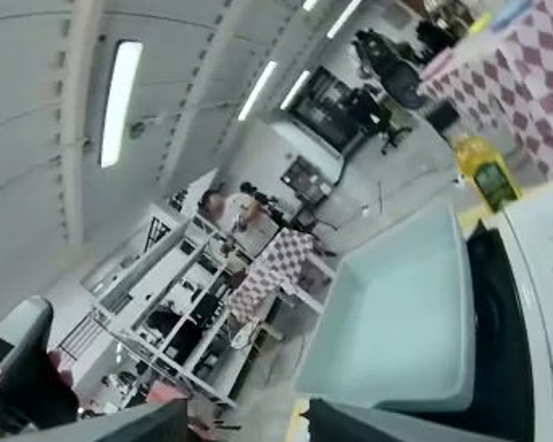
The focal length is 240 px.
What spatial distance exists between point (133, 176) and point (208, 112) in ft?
5.712

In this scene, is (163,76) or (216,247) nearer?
(163,76)

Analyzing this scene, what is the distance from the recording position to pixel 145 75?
7.766 feet

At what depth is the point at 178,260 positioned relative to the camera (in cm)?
582.5

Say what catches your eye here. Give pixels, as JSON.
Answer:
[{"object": "pan", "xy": [402, 312]}]

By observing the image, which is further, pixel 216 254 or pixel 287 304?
pixel 216 254

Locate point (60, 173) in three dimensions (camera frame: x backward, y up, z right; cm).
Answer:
(-197.0, 61.9, -214.2)

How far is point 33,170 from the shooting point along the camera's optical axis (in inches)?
63.34

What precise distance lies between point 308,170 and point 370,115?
184.4 cm

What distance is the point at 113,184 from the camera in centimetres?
300.9

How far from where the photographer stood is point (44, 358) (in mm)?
118

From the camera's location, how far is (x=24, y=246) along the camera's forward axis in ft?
6.027

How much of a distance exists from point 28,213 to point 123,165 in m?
1.440

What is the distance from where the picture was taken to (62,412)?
0.348ft

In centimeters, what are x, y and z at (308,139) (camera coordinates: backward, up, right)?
(-564.2, 184.5, 73.5)

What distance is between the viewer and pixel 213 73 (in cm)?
324.8

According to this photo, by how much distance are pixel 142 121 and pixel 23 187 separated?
1320mm

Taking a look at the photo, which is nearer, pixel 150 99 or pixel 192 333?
pixel 150 99
